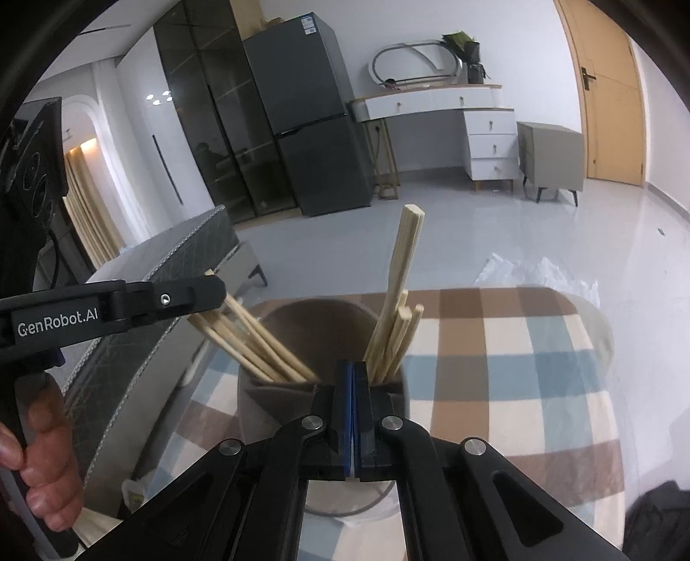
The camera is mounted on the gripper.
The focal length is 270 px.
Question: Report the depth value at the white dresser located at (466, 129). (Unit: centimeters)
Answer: Somewhere near 125.6 cm.

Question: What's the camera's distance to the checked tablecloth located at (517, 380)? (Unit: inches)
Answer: I'd estimate 10.0 in.

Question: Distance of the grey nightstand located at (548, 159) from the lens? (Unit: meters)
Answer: Its depth is about 1.051 m.

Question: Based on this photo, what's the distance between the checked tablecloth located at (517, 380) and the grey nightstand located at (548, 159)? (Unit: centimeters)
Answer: Best guess: 151.9 cm.

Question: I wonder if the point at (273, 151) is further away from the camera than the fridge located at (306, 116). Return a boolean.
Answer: True

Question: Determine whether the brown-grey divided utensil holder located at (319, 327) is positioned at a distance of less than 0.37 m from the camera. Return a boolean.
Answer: True

